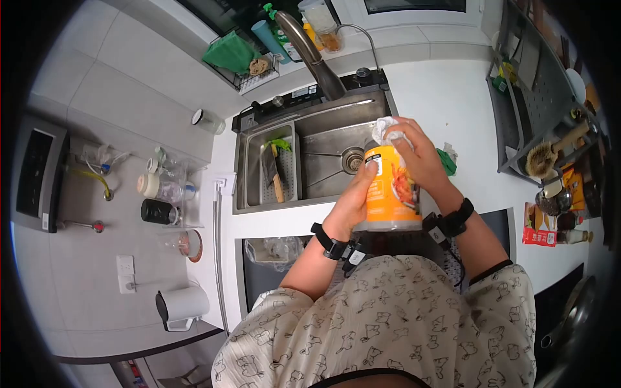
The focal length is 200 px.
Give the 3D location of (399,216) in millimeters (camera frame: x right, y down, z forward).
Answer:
(132, 25, 285)

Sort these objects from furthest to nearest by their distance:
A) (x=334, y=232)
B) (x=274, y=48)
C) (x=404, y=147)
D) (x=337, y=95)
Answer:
1. (x=274, y=48)
2. (x=337, y=95)
3. (x=334, y=232)
4. (x=404, y=147)

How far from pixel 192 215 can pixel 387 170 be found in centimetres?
95.9

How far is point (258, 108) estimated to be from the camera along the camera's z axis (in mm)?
742

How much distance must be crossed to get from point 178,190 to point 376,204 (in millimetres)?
805

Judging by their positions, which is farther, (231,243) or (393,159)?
(231,243)

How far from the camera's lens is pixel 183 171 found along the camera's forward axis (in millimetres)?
760

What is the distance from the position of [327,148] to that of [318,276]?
2.156ft

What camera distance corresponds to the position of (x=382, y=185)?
29.4 centimetres

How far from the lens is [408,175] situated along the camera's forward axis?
0.282 m

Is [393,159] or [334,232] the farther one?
[334,232]

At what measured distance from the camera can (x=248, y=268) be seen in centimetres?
82.8

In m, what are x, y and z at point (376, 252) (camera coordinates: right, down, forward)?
(0.436, 0.360, 1.295)

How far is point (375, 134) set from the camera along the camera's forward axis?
296 millimetres

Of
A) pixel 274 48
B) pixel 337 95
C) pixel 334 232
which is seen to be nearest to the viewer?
pixel 334 232

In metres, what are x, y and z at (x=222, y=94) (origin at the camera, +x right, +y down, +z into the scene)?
(-0.468, -0.540, 0.831)

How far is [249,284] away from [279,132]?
723 millimetres

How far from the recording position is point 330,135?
2.847 feet

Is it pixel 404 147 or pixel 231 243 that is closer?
pixel 404 147

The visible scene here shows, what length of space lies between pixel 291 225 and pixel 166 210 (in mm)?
610

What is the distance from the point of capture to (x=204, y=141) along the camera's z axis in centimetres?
87.2

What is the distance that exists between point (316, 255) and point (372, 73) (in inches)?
24.43

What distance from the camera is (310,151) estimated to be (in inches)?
36.74
